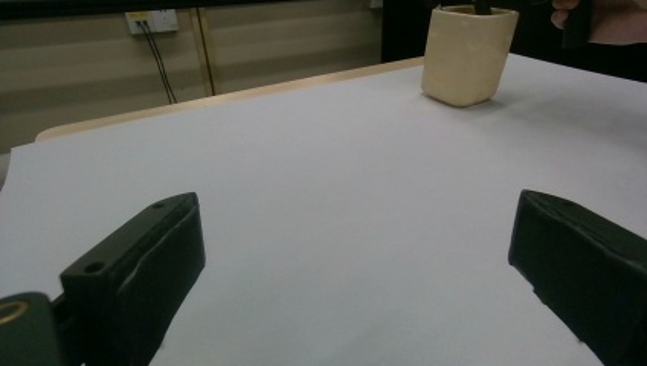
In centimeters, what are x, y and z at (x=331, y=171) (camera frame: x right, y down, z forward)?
(0.9, -1.0, 30.2)

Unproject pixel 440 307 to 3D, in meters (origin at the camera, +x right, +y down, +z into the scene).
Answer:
(0.067, 0.071, 0.187)

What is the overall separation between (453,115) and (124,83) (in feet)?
4.332

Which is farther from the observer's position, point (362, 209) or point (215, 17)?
point (215, 17)

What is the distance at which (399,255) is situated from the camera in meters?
0.219

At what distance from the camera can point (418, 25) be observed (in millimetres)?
1245

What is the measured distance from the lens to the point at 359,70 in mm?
624

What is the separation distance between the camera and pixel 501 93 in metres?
0.464

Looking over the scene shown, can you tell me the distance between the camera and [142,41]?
1.254 metres

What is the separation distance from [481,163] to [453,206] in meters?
0.080

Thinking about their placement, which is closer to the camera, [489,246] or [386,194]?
[489,246]

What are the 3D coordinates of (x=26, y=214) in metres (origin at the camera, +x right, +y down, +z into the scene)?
(-0.229, 0.025, 0.254)

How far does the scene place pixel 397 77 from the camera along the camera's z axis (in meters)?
0.523

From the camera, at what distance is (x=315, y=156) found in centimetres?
32.4

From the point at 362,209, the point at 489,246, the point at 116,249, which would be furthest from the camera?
the point at 362,209

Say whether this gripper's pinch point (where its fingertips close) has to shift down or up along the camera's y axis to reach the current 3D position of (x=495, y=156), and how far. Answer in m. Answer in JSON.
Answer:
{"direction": "up", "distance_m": 0.033}

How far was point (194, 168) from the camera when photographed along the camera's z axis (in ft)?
1.006

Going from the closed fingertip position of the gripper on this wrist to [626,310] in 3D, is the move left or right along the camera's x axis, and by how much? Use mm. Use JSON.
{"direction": "right", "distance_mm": 46}

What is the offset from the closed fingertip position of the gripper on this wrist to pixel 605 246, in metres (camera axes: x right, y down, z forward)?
(0.045, 0.006, -0.048)

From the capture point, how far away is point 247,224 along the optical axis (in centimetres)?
24.3

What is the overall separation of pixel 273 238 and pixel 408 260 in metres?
0.092

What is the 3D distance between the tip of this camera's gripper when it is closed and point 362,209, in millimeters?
147

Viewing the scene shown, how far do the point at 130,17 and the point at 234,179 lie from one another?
4.072ft

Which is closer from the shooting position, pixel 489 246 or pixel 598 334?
pixel 598 334

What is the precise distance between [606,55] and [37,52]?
1.644 meters

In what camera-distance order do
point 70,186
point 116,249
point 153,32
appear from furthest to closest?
point 153,32
point 70,186
point 116,249

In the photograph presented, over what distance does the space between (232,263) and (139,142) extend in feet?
0.697
